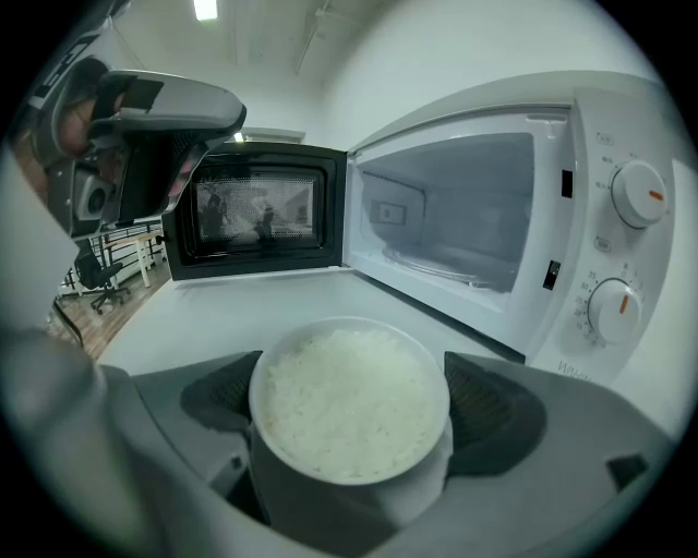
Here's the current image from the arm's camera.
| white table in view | true |
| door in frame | true |
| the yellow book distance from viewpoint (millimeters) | yellow book not visible |
